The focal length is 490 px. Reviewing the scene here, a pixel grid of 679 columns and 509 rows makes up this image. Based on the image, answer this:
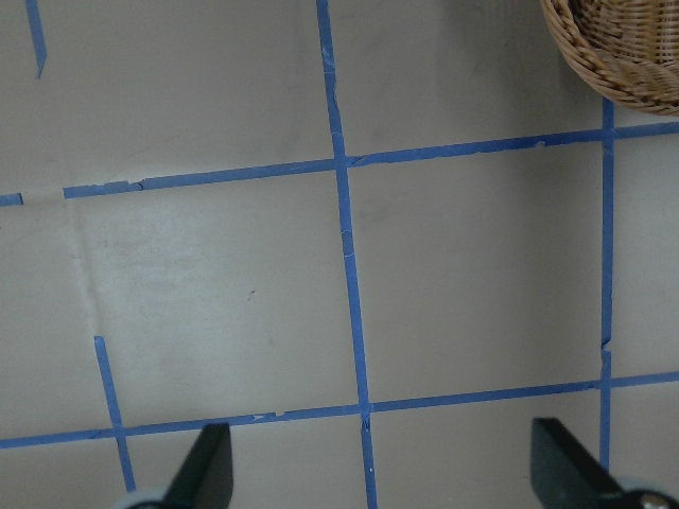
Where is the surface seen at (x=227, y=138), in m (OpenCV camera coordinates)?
(-0.100, -0.102, 0.431)

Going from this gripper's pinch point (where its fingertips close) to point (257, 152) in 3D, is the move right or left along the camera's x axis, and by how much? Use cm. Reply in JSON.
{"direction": "left", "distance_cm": 8.6}

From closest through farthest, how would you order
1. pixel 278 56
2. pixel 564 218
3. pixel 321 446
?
pixel 278 56 < pixel 564 218 < pixel 321 446

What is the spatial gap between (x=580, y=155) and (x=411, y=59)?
0.564 ft

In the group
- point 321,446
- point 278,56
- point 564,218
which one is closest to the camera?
point 278,56

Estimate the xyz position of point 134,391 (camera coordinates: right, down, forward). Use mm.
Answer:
(-203, 134, 482)

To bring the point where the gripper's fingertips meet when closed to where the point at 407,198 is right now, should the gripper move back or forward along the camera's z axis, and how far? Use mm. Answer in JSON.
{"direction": "forward", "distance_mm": 283}

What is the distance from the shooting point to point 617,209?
44.7 centimetres

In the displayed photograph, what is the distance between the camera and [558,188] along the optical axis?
1.450ft

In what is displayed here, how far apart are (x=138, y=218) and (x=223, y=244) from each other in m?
0.079

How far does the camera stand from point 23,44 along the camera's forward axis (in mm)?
415

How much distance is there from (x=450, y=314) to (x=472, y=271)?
0.149ft

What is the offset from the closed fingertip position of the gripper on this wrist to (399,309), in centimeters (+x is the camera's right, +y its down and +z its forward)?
(4.3, -0.6, 30.5)

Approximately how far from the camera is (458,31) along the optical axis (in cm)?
41.3

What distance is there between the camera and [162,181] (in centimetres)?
43.9

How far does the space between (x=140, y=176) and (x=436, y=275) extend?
0.924 feet

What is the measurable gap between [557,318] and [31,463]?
544 millimetres

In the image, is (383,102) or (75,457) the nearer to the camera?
(383,102)

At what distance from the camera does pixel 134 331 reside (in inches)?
18.45

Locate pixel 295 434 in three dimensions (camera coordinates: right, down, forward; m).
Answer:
(-0.046, 0.179, 0.492)

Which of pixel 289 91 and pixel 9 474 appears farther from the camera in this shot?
pixel 9 474

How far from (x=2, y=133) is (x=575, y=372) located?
57.2 centimetres

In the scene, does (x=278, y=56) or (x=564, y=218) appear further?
(x=564, y=218)

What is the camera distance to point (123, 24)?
41.2 centimetres

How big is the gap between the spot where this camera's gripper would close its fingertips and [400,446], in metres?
0.365

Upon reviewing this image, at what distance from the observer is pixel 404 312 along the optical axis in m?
0.466

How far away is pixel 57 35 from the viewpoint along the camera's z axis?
413mm
